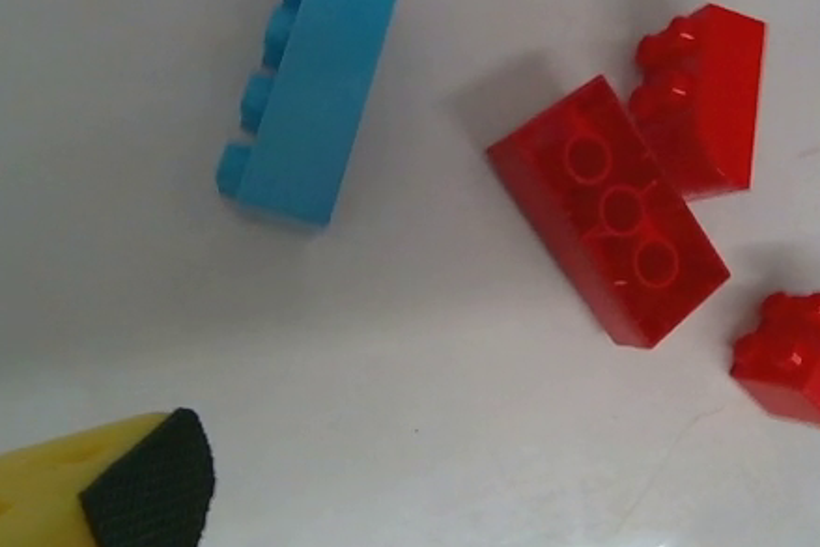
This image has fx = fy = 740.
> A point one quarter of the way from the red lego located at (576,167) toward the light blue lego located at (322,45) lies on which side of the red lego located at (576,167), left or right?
left
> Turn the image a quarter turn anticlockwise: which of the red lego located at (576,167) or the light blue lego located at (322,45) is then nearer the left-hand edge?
the light blue lego
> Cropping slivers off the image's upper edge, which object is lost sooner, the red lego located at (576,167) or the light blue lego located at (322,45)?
the light blue lego
